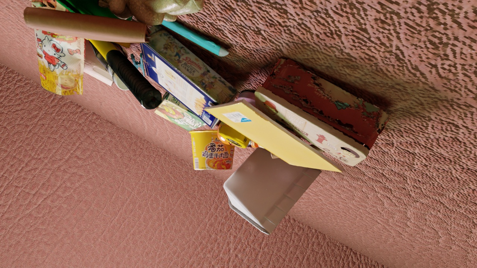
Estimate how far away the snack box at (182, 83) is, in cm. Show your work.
Edge pixels: (150, 29), (233, 99)
Actual size: about 20.4 cm
Size in pixels = sqrt((233 - 150)^2 + (99 - 29)^2) = 109 px
Focal length: about 340 px
Depth = focal length * actual size / size in pixels = 340 * 20.4 / 109 = 63.6 cm
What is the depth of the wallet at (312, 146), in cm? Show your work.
Edge pixels: (270, 154), (320, 148)
Actual size: about 10.2 cm
Size in pixels = sqrt((320 - 270)^2 + (154 - 148)^2) = 50 px
Depth = focal length * actual size / size in pixels = 340 * 10.2 / 50 = 69.4 cm
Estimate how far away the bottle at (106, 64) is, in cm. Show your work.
Edge pixels: (88, 40), (126, 90)
Actual size: about 12.5 cm
Size in pixels = sqrt((126 - 88)^2 + (90 - 40)^2) = 63 px
Depth = focal length * actual size / size in pixels = 340 * 12.5 / 63 = 67.5 cm
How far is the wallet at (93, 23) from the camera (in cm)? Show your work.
Edge pixels: (23, 17), (145, 35)
Actual size: about 15.9 cm
Size in pixels = sqrt((145 - 23)^2 + (35 - 17)^2) = 123 px
Depth = focal length * actual size / size in pixels = 340 * 15.9 / 123 = 44.0 cm
